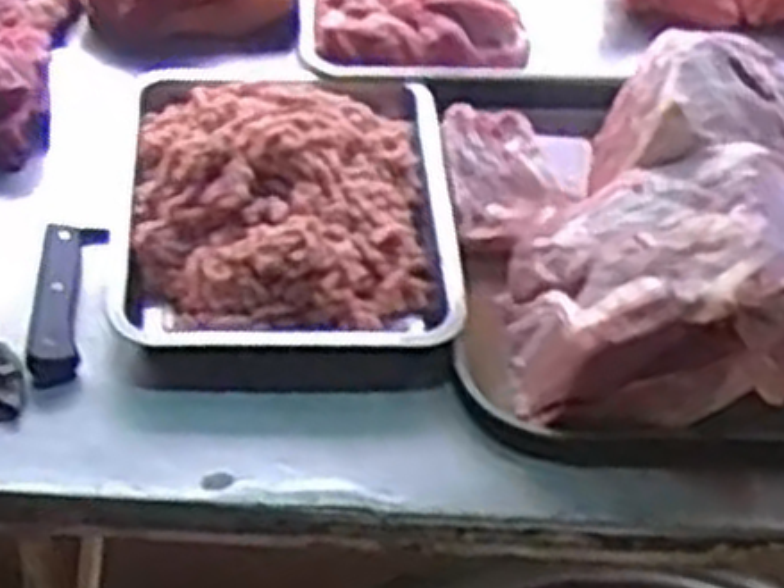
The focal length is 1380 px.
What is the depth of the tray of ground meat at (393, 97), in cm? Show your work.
Endpoints: (109, 225), (455, 225)
Actual span ≈ 26.8 cm
Apparent span = 455 - 109 = 346 px
Distance = focal length * actual span / apparent span = 1380 * 26.8 / 346 = 106.9 cm
